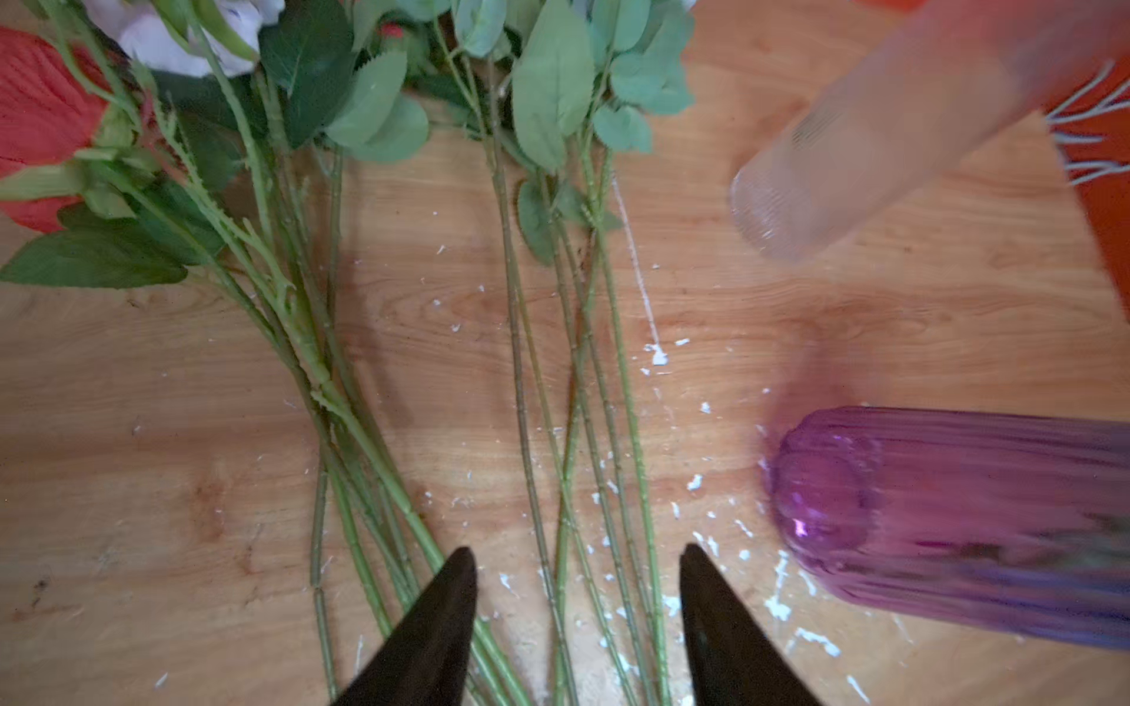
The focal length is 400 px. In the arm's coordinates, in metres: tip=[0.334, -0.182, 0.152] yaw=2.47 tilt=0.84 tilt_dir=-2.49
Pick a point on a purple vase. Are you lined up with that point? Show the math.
Purple vase: pixel (947, 516)
Where the gripper would land if lowered straight down: (506, 524)
Gap right in the picture ≈ 0.175 m
Gap up in the picture ≈ 0.005 m
Picture right, in the arm's axes = (cos(yaw), sin(yaw)) = (cos(2.47), sin(2.47)) = (-0.783, 0.622)
Picture up, in the arm's axes = (-sin(yaw), cos(yaw)) = (-0.622, -0.783)
Move = gap right × picture right + gap up × picture up = 0.175 × (-0.783, 0.622) + 0.005 × (-0.622, -0.783) = (-0.140, 0.105) m
New position = tip + move = (0.334, -0.182) + (-0.140, 0.105) = (0.194, -0.077) m
Distance to move = √((-0.140)² + 0.105²) = 0.175 m
Lined up (within 0.02 m)? 0.175 ≥ 0.02, so no
